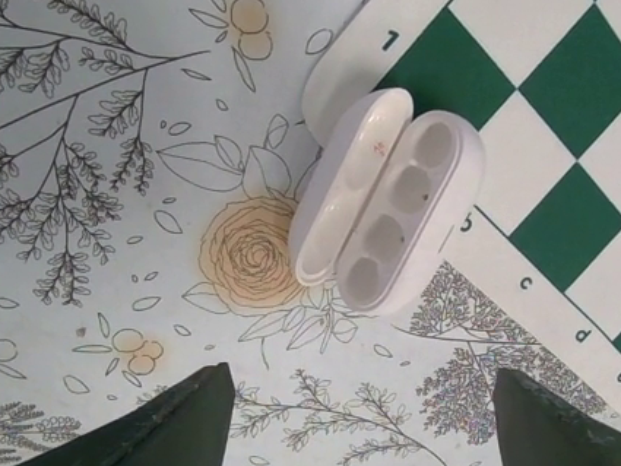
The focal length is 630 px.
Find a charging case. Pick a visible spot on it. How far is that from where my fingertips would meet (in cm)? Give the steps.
Where the fingertips would meet: at (360, 381), depth ~ 14.9 cm
Charging case: at (395, 184), depth ~ 19.2 cm
Forward = object depth - fingertip depth = 19.2 - 14.9 = 4.3 cm
Right of the fingertips ~ 1.0 cm
Down from the fingertips ~ -5.4 cm
Distance = sqrt(forward**2 + right**2 + down**2) = sqrt(4.3**2 + 1.0**2 + (-5.4)**2) = 7.0 cm
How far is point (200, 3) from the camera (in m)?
0.172
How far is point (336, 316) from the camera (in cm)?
22.3
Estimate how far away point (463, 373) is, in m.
0.249
